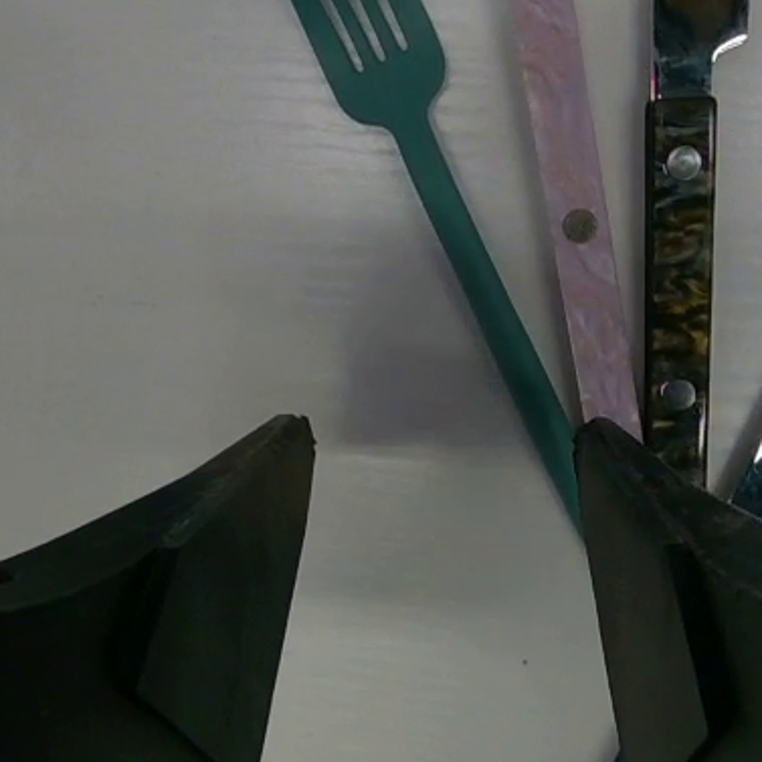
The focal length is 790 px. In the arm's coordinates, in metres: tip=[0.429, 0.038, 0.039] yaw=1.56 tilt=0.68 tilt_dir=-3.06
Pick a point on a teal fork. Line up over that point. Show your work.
Teal fork: pixel (389, 85)
Spot straight below the gripper: (454, 395)
Offset right in the picture ~ -0.011 m
Offset up in the picture ~ 0.064 m
Picture right, in the arm's axes = (cos(yaw), sin(yaw)) = (cos(1.56), sin(1.56)) = (0.011, 1.000)
Picture up, in the arm's axes = (-sin(yaw), cos(yaw)) = (-1.000, 0.011)
Move = offset right * picture right + offset up * picture up = -0.011 * (0.011, 1.000) + 0.064 * (-1.000, 0.011) = (-0.064, -0.010) m
Target = tip + move = (0.429, 0.038) + (-0.064, -0.010) = (0.365, 0.028) m
Length of the move = sqrt((-0.064)**2 + (-0.010)**2) = 0.065 m
Lined up before moving (within 0.02 m)? 0.065 >= 0.02, so no
